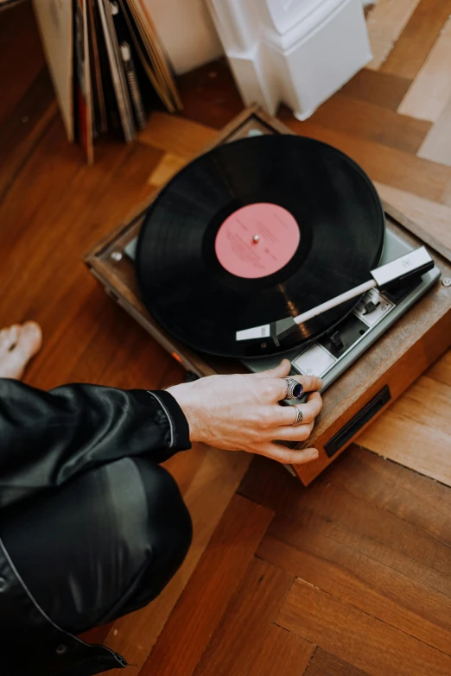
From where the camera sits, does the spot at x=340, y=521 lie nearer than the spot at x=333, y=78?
yes
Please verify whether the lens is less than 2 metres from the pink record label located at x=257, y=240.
yes
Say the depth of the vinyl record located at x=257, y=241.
1.12 metres
